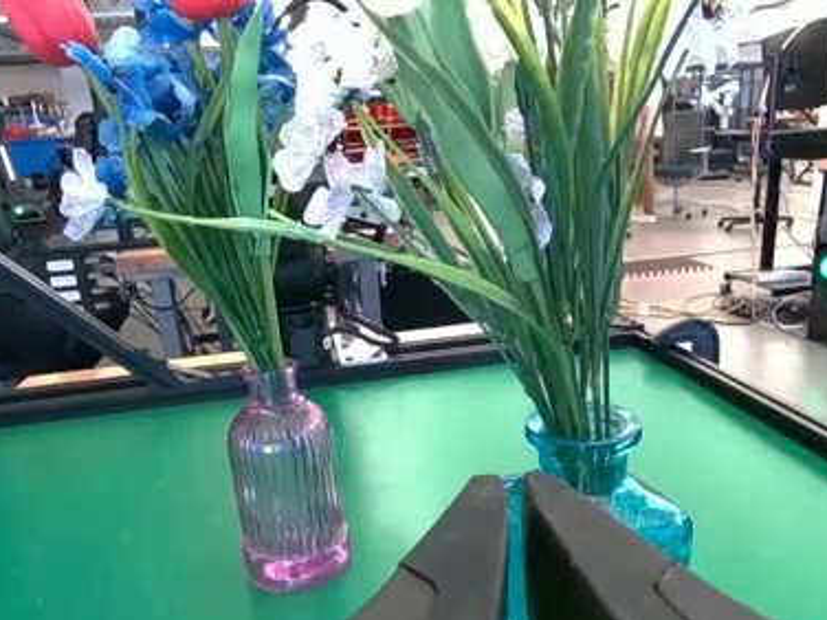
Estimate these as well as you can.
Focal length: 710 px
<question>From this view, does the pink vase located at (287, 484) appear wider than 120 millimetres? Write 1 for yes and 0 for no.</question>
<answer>0</answer>
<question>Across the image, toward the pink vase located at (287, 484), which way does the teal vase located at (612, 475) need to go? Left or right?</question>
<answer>left</answer>
